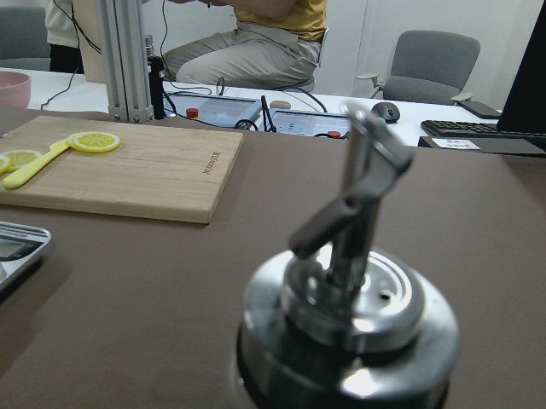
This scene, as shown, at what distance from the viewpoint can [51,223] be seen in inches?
15.84

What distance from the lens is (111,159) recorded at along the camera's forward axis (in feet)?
1.644

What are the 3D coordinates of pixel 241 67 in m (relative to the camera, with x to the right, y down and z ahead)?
(-0.113, -0.480, 1.393)

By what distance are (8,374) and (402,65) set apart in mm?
2324

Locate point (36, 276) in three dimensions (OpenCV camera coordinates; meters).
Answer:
(-0.202, 0.062, 0.334)

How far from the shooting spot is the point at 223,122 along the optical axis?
91.3 centimetres

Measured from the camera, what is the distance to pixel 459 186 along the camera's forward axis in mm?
530

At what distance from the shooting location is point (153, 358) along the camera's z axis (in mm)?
270

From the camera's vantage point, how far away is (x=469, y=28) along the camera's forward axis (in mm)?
2275

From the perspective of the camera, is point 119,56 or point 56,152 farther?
point 119,56

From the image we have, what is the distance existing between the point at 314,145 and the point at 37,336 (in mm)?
460

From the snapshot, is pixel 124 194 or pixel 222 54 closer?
pixel 124 194

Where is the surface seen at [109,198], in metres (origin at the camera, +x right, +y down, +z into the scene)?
(-0.175, -0.006, 0.420)

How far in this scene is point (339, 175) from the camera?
0.536 meters

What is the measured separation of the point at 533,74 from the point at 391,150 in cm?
62.7

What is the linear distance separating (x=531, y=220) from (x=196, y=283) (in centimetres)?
39.1

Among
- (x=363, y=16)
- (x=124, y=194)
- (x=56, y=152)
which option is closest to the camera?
(x=124, y=194)

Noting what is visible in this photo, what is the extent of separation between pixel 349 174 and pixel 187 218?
290 mm

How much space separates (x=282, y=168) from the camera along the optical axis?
1.796 feet

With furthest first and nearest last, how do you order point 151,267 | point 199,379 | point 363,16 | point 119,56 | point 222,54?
point 363,16
point 222,54
point 119,56
point 151,267
point 199,379

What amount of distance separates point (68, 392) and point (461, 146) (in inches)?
29.24

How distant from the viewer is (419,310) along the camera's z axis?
161 millimetres

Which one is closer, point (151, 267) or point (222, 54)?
point (151, 267)
